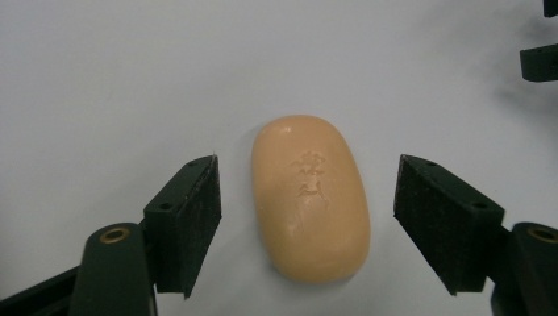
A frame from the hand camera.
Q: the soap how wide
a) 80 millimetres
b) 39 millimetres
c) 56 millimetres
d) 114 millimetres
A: c
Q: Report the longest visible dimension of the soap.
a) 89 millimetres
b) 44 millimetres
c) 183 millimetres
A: a
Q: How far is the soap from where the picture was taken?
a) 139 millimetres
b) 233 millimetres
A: a
